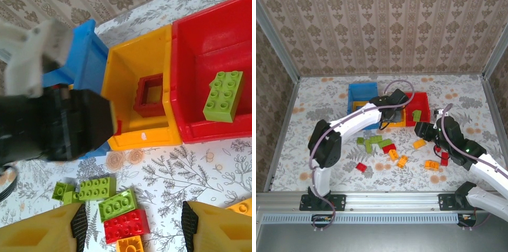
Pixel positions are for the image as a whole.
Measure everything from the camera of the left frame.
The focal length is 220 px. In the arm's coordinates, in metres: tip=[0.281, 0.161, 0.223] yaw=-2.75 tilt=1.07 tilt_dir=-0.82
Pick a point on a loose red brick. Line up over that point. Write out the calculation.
Loose red brick: pixel (126, 225)
Spot straight below the gripper: (229, 235)
Error right in the picture ≈ -0.129 m
Error up in the picture ≈ 0.018 m
Picture right, in the arm's axes = (cos(yaw), sin(yaw)) = (cos(-2.75), sin(-2.75)) = (-0.924, -0.382)
Picture up, in the arm's axes = (-sin(yaw), cos(yaw)) = (0.382, -0.924)
Move = error right * picture right + error up * picture up = -0.129 * (-0.924, -0.382) + 0.018 * (0.382, -0.924) = (0.126, 0.033) m
Goal = tip + move = (0.281, 0.161) + (0.126, 0.033) = (0.407, 0.194) m
Length of the move = sqrt(0.126^2 + 0.033^2) = 0.130 m
Lined up to begin with (within 0.02 m)? 0.130 >= 0.02, so no
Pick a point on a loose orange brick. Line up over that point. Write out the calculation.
Loose orange brick: pixel (131, 251)
Spot straight below the gripper: (229, 235)
Error right in the picture ≈ -0.120 m
Error up in the picture ≈ -0.014 m
Picture right, in the arm's axes = (cos(yaw), sin(yaw)) = (cos(-2.75), sin(-2.75)) = (-0.924, -0.382)
Picture up, in the arm's axes = (-sin(yaw), cos(yaw)) = (0.382, -0.924)
Move = error right * picture right + error up * picture up = -0.120 * (-0.924, -0.382) + (-0.014) * (0.382, -0.924) = (0.106, 0.059) m
Goal = tip + move = (0.281, 0.161) + (0.106, 0.059) = (0.387, 0.220) m
Length of the move = sqrt(0.106^2 + 0.059^2) = 0.121 m
Lined up to begin with (within 0.02 m)? 0.121 >= 0.02, so no
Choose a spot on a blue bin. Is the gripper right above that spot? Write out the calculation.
Blue bin: pixel (86, 53)
Spot straight below the gripper: (229, 235)
Error right in the picture ≈ -0.144 m
Error up in the picture ≈ 0.278 m
Picture right, in the arm's axes = (cos(yaw), sin(yaw)) = (cos(-2.75), sin(-2.75)) = (-0.924, -0.382)
Picture up, in the arm's axes = (-sin(yaw), cos(yaw)) = (0.382, -0.924)
Move = error right * picture right + error up * picture up = -0.144 * (-0.924, -0.382) + 0.278 * (0.382, -0.924) = (0.239, -0.202) m
Goal = tip + move = (0.281, 0.161) + (0.239, -0.202) = (0.520, -0.041) m
Length of the move = sqrt(0.239^2 + (-0.202)^2) = 0.313 m
Lined up (within 0.02 m)? 0.313 >= 0.02, so no
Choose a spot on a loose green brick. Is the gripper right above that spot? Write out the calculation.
Loose green brick: pixel (118, 204)
Spot straight below the gripper: (229, 235)
Error right in the picture ≈ -0.150 m
Error up in the picture ≈ 0.050 m
Picture right, in the arm's axes = (cos(yaw), sin(yaw)) = (cos(-2.75), sin(-2.75)) = (-0.924, -0.382)
Picture up, in the arm's axes = (-sin(yaw), cos(yaw)) = (0.382, -0.924)
Move = error right * picture right + error up * picture up = -0.150 * (-0.924, -0.382) + 0.050 * (0.382, -0.924) = (0.158, 0.011) m
Goal = tip + move = (0.281, 0.161) + (0.158, 0.011) = (0.439, 0.172) m
Length of the move = sqrt(0.158^2 + 0.011^2) = 0.158 m
Lined up (within 0.02 m)? 0.158 >= 0.02, so no
